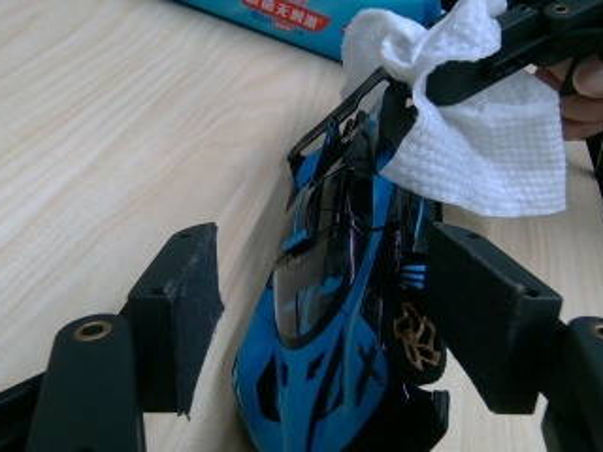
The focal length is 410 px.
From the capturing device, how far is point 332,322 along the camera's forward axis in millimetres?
95

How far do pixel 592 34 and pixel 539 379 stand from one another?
13.1 centimetres

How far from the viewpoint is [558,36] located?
5.64 inches

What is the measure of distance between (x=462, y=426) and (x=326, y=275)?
0.102 meters

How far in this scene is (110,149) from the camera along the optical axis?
18.1 cm

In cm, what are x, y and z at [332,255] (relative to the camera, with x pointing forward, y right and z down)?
(10.7, 0.8, 0.8)

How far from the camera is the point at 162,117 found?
0.668ft

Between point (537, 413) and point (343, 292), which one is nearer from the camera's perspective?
point (343, 292)

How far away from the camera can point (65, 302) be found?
137mm

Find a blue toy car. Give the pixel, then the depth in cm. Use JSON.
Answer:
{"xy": [330, 311], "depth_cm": 9.7}

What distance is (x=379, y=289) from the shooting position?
0.096 meters

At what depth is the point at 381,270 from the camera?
0.321 feet

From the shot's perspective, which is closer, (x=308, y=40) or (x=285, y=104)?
(x=285, y=104)

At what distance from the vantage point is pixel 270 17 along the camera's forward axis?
0.865 feet

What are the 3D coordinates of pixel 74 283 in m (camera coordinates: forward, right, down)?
(0.141, -0.081, 0.021)

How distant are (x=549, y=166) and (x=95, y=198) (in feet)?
0.623

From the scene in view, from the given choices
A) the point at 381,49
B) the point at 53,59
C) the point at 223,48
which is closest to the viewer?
the point at 381,49

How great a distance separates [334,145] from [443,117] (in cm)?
4.4
